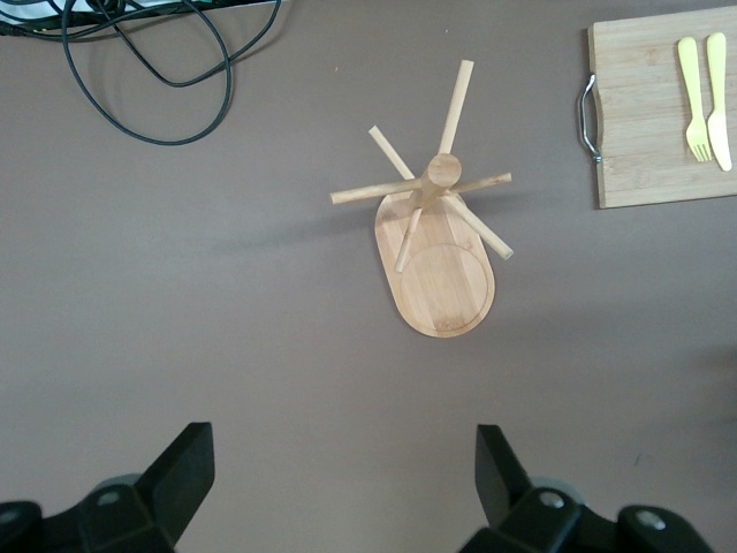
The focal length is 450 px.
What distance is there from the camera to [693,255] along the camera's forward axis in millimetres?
607

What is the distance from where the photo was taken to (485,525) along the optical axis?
2.106 feet

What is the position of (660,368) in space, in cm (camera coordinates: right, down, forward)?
(40.3, 12.1, 61.9)

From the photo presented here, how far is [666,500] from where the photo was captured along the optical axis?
2.077 ft

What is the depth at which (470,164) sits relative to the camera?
60.4 centimetres

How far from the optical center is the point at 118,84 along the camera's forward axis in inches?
23.79

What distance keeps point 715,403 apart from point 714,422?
0.087ft

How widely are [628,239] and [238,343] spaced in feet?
1.830

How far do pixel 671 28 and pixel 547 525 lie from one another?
27.48 inches

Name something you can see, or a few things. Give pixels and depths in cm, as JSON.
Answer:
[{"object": "cutting board", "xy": [644, 127], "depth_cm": 57.9}]

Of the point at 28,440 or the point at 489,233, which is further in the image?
the point at 28,440

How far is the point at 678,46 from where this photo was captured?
0.567 meters

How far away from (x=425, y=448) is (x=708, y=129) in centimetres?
56.8

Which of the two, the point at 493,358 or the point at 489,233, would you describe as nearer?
the point at 489,233

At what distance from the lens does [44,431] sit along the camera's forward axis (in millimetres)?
642

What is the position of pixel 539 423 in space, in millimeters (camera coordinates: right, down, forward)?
(237, 201, 628)

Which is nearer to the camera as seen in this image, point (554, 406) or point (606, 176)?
point (606, 176)

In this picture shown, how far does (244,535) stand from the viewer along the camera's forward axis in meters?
0.649
